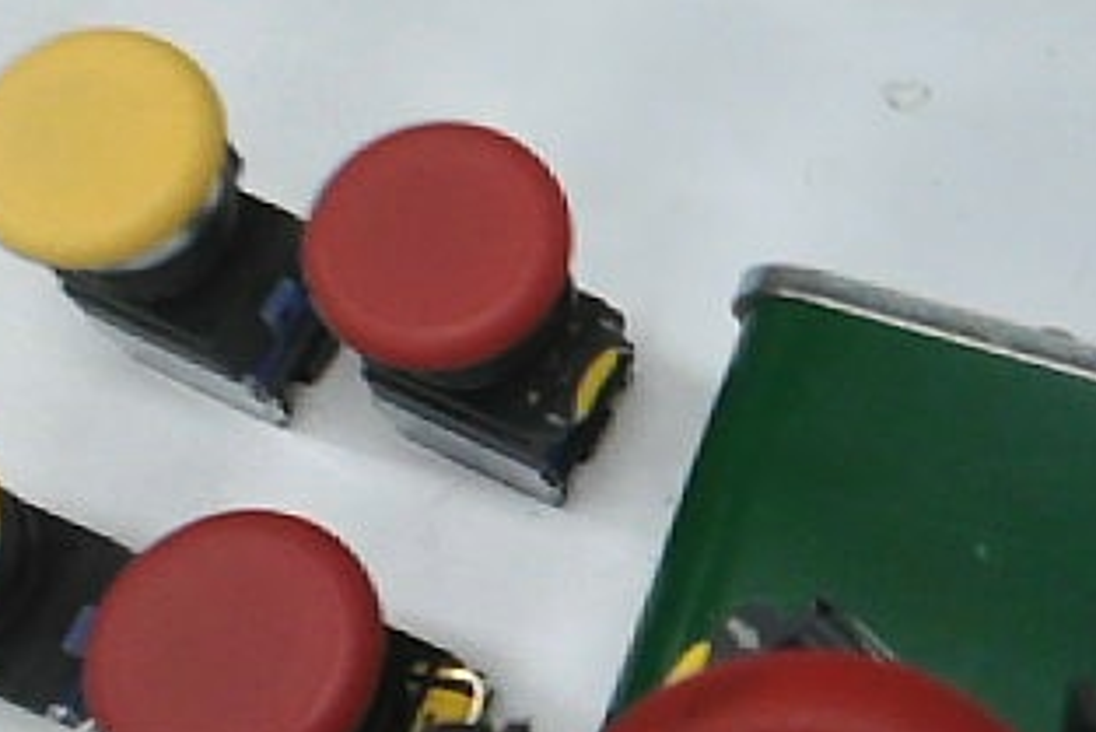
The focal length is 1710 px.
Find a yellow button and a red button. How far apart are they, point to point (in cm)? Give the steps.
Yellow button: pixel (99, 134), depth ≈ 24.7 cm
Red button: pixel (239, 635), depth ≈ 22.3 cm
Offset across the image ≈ 7.4 cm
Depth offset = 24.7 - 22.3 = 2.4 cm
Total distance = sqrt(offset across the image^2 + depth offset^2) = sqrt(7.4^2 + 2.4^2) = 7.8 cm
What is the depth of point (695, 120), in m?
0.330
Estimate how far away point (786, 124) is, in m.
0.330
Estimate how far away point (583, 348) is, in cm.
27.3
